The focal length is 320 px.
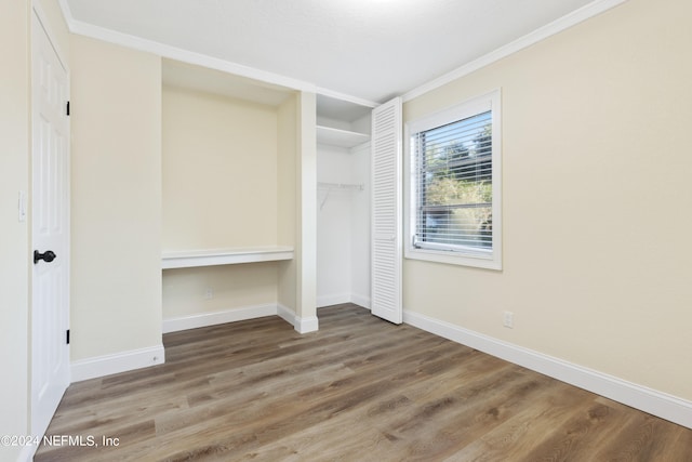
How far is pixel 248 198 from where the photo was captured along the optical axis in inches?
148

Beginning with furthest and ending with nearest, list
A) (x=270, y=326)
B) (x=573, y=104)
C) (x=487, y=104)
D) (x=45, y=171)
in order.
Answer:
(x=270, y=326), (x=487, y=104), (x=573, y=104), (x=45, y=171)

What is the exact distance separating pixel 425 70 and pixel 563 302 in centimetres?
232

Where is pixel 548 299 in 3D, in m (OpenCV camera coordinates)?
(1.53, 0.51, 2.42)

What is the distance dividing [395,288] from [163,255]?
2316mm

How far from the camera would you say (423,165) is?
3.51 m

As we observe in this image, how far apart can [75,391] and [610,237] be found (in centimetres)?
372

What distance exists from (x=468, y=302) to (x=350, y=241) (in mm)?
1945

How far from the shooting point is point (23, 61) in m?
1.44

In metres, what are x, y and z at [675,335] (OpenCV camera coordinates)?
(1.91, 0.61, 1.86)

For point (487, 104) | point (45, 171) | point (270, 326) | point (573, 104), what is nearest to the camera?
point (45, 171)

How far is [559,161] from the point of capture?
2.34 meters

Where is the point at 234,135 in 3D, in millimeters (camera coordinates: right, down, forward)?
(-1274, -1084, 3654)

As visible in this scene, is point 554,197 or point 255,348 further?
point 255,348

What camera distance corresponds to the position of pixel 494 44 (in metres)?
2.61

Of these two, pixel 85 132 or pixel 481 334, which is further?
pixel 481 334

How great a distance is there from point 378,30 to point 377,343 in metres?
2.65

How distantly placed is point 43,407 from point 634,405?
3431 millimetres

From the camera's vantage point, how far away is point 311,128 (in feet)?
10.9

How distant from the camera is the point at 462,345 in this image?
9.82 feet

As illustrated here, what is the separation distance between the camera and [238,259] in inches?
125

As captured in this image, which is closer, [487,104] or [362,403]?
[362,403]

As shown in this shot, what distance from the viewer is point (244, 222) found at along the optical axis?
3.74 metres
